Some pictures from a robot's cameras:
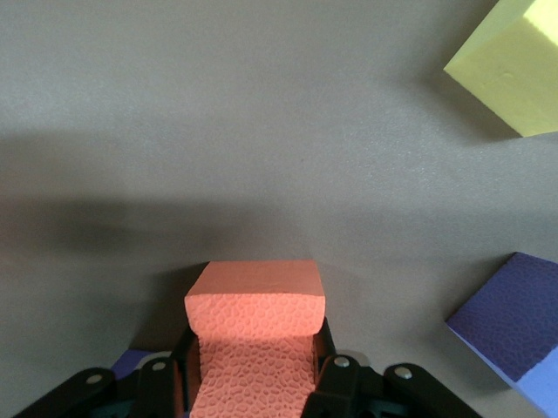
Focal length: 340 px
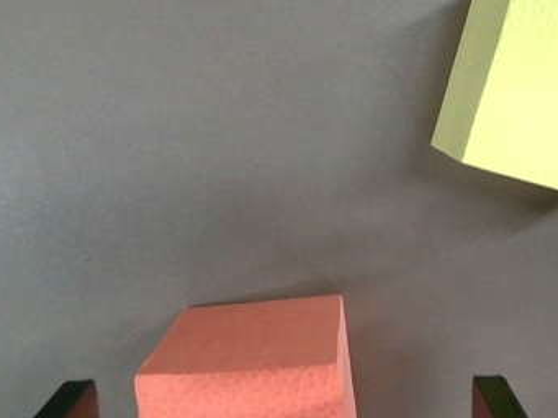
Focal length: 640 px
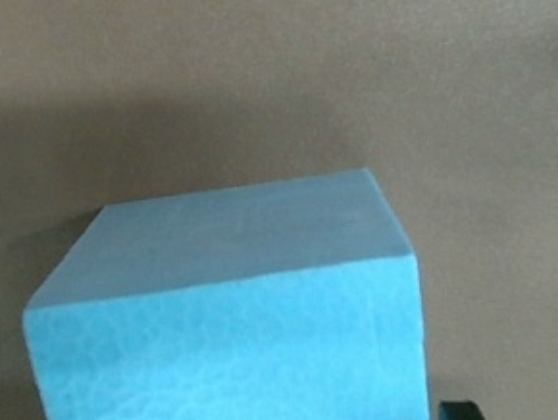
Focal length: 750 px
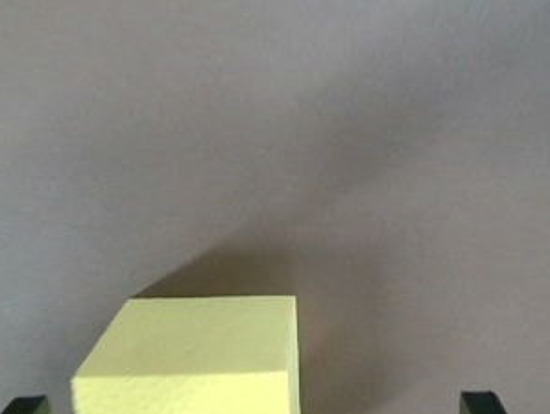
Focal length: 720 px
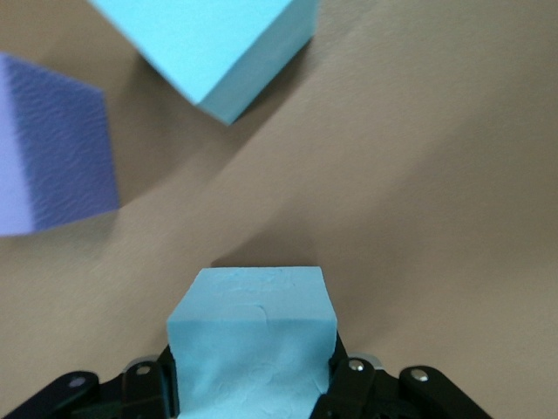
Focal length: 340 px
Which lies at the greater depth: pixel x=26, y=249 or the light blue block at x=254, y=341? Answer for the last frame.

pixel x=26, y=249

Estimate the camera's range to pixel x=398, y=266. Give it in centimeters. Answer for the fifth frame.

17.4

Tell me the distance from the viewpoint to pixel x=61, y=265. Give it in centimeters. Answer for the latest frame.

18.2

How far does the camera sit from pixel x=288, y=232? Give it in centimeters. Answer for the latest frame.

17.4

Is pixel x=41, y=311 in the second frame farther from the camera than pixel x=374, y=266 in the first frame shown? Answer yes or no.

Yes

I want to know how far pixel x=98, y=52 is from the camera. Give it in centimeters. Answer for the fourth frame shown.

24.5

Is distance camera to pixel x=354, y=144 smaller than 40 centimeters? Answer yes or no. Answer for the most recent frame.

Yes

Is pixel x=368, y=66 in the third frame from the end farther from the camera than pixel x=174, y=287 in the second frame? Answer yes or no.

No

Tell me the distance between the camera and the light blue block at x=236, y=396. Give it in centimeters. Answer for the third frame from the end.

11.4

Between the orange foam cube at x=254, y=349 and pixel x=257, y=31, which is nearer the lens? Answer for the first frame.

orange foam cube at x=254, y=349

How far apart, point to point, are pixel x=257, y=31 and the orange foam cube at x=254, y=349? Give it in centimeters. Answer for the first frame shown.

16.4

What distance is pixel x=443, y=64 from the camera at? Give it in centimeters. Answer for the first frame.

18.6

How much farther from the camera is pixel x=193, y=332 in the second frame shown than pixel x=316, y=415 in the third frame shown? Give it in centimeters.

10.5

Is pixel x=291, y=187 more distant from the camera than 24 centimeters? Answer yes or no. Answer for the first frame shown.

No

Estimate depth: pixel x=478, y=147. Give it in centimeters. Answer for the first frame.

19.0

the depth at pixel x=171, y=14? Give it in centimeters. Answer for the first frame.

18.6

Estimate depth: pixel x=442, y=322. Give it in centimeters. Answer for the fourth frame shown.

25.8

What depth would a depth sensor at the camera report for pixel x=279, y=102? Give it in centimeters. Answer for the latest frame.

16.4

